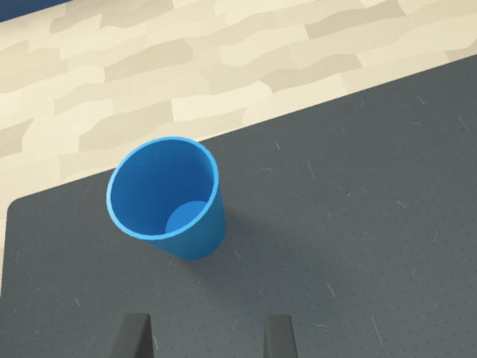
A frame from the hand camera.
Operator: Would the hand remain short of the cup @ [169, 197] following a 500 millimetres forward move along its axis? Return a boolean.
Robot: False
Operator: Determine whether the point at [171, 342] is within 310 millimetres of the end-effector fingertips. Return a boolean.
Robot: True
Operator: How far ahead, along the approach direction, is the point at [120, 233] from the gripper fingers?
Robot: Estimated 222 millimetres.
